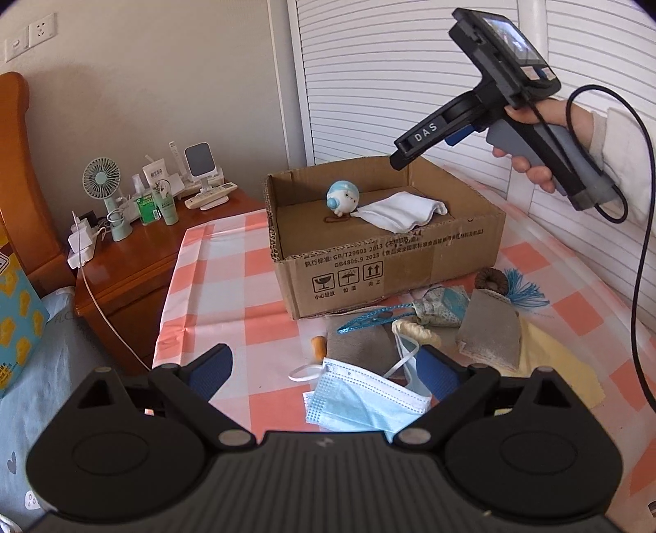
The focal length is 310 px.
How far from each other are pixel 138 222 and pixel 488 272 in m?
0.769

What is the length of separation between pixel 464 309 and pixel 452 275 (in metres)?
0.051

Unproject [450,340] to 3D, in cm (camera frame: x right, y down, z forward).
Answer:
(11.9, 6.2, 26.5)

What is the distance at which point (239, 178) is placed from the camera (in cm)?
98.0

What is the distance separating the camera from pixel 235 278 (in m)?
0.370

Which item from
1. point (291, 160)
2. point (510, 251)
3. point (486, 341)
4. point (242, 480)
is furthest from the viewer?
point (291, 160)

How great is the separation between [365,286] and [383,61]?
59.9cm

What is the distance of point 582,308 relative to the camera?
0.255 m

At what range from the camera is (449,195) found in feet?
1.294

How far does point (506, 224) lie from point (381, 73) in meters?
0.477

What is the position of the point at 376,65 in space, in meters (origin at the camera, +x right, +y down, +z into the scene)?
(0.127, -0.504, 0.606)

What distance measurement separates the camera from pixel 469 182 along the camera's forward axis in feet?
1.719

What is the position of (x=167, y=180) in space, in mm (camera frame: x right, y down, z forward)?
(-345, -206, 591)

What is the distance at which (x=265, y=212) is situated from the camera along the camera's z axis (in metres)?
0.497

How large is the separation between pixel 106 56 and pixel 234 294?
0.809 metres

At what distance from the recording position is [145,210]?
635mm

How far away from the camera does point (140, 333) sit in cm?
56.2

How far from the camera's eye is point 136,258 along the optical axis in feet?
1.788

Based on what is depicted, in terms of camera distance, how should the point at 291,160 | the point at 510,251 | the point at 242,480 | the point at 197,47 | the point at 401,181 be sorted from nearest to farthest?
the point at 242,480 < the point at 510,251 < the point at 401,181 < the point at 197,47 < the point at 291,160

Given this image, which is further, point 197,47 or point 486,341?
point 197,47

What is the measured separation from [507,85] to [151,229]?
0.720 metres

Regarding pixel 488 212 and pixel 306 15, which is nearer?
pixel 488 212

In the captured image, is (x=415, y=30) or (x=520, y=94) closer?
(x=520, y=94)
